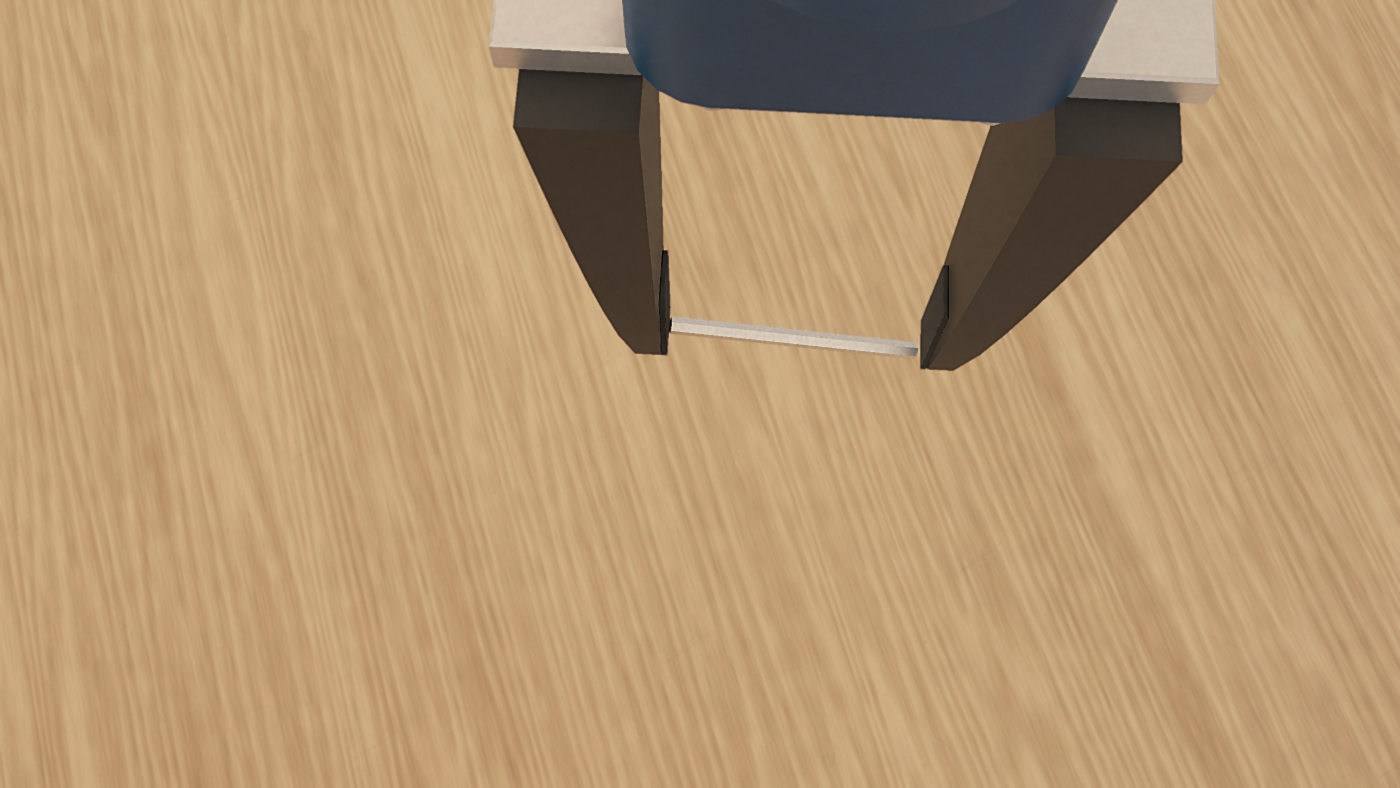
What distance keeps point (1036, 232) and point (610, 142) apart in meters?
0.064

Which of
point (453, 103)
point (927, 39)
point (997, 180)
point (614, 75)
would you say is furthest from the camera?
point (453, 103)

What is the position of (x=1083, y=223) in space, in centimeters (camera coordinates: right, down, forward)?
(5.4, -2.4, 20.8)

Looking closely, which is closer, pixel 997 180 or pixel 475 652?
pixel 997 180

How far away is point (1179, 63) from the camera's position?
184 mm

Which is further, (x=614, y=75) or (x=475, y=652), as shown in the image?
(x=475, y=652)

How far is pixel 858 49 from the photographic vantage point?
0.541 ft

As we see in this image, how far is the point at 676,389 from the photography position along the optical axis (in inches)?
57.78

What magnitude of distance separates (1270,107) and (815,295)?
0.543 metres

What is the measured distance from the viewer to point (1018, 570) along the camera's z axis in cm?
140.9

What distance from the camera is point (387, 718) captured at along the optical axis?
1.350 metres

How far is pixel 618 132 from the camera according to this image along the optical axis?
187mm

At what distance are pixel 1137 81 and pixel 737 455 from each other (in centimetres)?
126.5

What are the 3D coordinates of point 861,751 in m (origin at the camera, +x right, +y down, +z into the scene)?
(0.146, 0.323, 1.347)

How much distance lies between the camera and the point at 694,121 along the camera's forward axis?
157.5cm

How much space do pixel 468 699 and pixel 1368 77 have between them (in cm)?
114.9

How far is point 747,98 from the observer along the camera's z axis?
17.6 cm

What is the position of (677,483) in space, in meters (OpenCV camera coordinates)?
(-0.022, 0.086, 1.433)

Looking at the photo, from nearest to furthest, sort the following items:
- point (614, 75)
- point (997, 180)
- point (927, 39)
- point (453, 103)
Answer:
1. point (927, 39)
2. point (614, 75)
3. point (997, 180)
4. point (453, 103)

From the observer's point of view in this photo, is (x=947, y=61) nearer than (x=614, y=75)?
Yes

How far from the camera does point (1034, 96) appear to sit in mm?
173

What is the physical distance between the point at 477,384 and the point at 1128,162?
1308 mm

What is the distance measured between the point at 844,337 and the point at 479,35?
1.391 m
